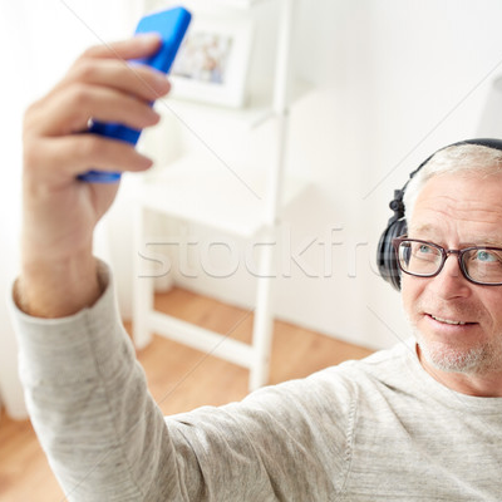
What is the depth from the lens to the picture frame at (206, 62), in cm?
159.3
